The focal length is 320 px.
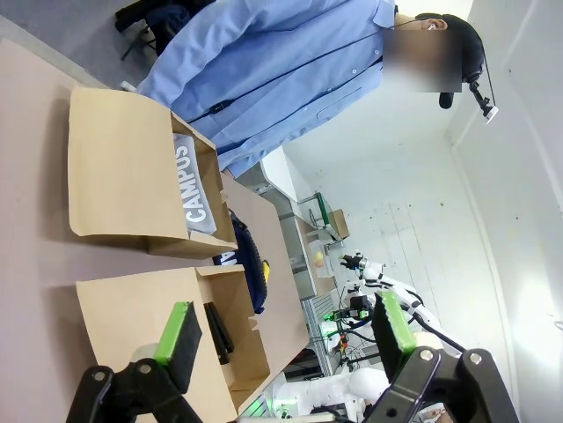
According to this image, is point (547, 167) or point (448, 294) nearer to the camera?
point (547, 167)

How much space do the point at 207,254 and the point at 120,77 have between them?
1743mm

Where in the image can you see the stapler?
(218, 331)

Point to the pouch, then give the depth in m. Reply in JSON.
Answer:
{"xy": [196, 185], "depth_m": 0.537}

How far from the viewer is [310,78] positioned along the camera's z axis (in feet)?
2.243

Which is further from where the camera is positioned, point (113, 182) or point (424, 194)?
point (424, 194)

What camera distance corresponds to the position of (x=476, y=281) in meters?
3.066

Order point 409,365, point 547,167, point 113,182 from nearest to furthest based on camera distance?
point 409,365, point 113,182, point 547,167

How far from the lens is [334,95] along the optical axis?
75.4 cm

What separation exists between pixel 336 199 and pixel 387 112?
1.206 meters

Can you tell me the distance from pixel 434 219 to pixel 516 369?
2142 millimetres

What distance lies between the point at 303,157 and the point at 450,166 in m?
1.780

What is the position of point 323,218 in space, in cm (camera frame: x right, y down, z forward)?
(30.3, 2.0, 229.6)

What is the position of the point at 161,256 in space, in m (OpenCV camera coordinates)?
(-0.205, 0.068, 0.518)

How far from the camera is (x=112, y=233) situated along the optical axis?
1.127 ft

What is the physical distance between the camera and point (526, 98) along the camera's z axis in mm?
1841

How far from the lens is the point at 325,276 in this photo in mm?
2496

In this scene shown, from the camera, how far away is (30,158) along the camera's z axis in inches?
11.84

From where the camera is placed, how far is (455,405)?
0.083 meters
